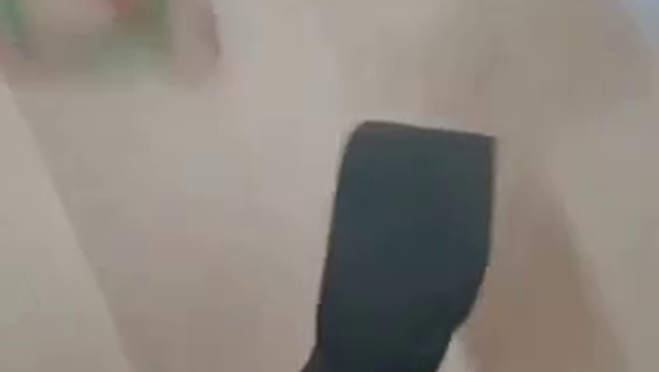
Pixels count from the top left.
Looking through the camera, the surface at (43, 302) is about 21 centimetres away.
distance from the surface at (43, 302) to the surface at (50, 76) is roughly 7 centimetres
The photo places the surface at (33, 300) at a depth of 21 centimetres.
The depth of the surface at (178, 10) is 23 centimetres.
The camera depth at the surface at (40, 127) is 22 centimetres.
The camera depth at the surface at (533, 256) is 25 centimetres.
